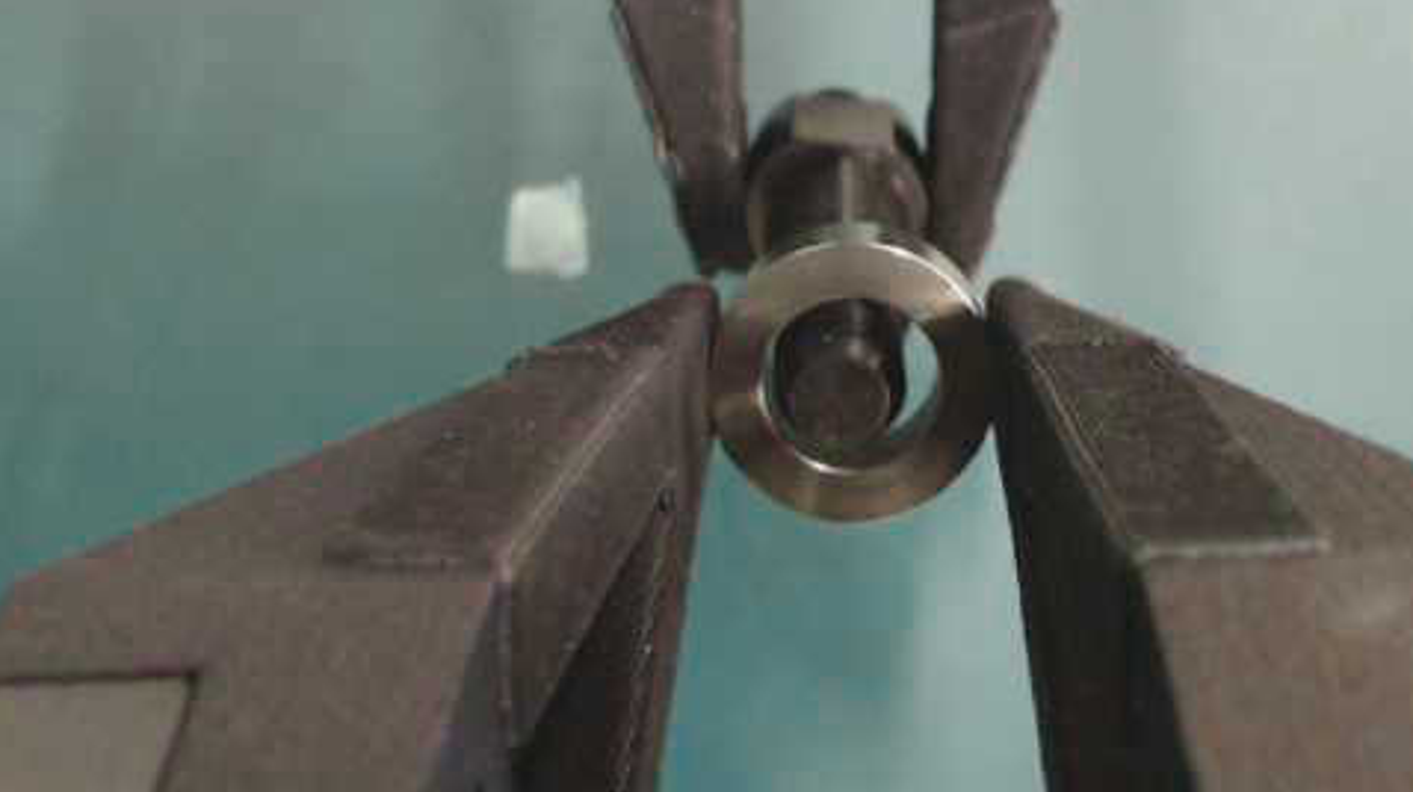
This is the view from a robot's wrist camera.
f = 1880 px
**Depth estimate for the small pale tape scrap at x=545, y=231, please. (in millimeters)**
Close to 277 mm.

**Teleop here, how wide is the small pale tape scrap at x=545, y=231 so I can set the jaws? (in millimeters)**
Best guess: 12 mm.

